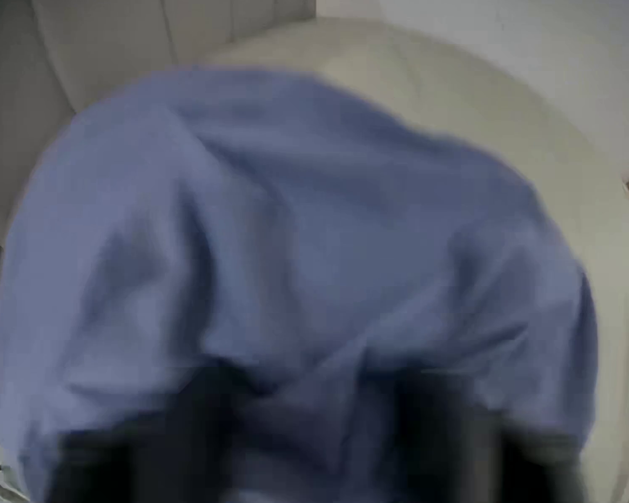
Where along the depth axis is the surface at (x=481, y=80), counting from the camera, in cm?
Roughly 29.1 centimetres from the viewpoint.
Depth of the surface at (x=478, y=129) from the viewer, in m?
The surface at (x=478, y=129) sits about 0.192 metres away.
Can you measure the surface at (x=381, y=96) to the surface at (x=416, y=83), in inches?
That's roughly 3.1 inches.
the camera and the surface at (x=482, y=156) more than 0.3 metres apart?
no
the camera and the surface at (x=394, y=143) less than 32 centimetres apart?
yes
